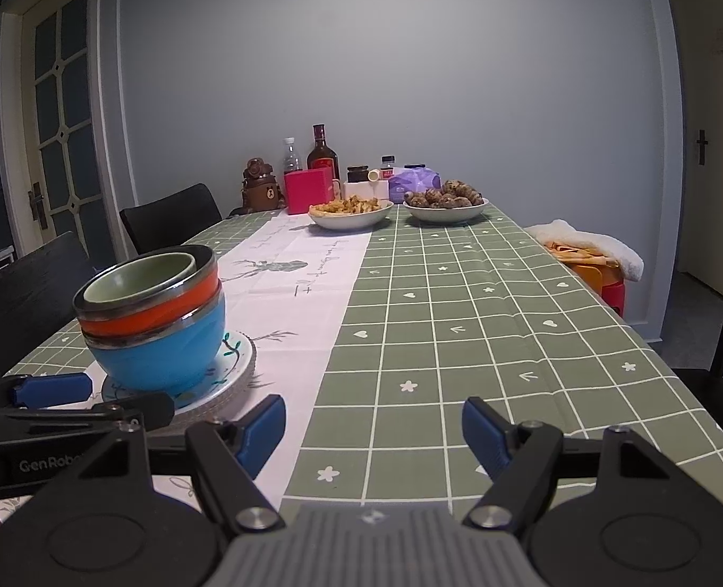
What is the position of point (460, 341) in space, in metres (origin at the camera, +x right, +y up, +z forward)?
(0.096, -0.046, 0.376)

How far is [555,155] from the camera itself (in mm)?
1217

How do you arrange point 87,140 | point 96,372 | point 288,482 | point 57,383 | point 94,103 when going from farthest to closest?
point 87,140 → point 94,103 → point 96,372 → point 288,482 → point 57,383

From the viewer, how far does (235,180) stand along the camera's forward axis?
52.71 inches

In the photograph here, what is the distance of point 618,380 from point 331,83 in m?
1.241

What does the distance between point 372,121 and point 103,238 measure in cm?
136.9

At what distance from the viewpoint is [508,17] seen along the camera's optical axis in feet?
3.449

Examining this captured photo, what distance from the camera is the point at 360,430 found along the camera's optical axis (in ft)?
0.907

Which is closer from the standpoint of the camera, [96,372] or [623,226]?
[96,372]

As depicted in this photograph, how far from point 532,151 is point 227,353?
125.1cm

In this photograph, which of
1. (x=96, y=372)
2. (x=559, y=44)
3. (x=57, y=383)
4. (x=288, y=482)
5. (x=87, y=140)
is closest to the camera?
(x=57, y=383)

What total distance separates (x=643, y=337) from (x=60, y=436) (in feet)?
6.268

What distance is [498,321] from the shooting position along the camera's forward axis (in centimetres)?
40.5

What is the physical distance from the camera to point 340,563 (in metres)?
0.045

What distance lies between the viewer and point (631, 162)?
1.187 m

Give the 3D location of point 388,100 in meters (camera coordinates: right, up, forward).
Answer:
(0.083, 0.639, 1.205)

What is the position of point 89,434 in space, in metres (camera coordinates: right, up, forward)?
(-0.102, -0.051, 0.116)

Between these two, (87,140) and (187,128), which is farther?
(87,140)

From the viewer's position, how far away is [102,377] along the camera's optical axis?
0.369m

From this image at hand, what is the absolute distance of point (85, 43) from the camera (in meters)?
1.244

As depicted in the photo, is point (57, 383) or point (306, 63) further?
point (306, 63)

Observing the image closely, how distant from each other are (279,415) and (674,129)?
5.640ft

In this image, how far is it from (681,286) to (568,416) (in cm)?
269.7
